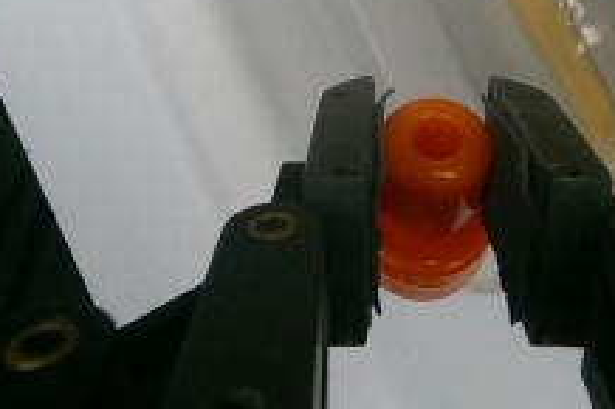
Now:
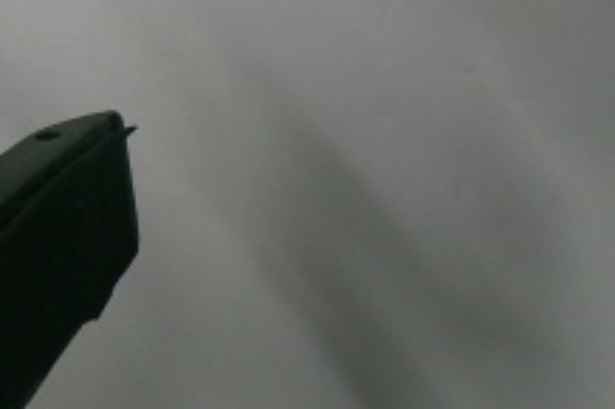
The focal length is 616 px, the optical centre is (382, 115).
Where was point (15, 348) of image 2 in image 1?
on the gripper
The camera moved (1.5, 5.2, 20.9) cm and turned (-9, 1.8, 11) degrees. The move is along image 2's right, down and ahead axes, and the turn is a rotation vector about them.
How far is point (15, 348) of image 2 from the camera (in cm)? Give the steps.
In image 1: it moves with the camera, so can't triangulate
Depth ≈ 6.3 cm
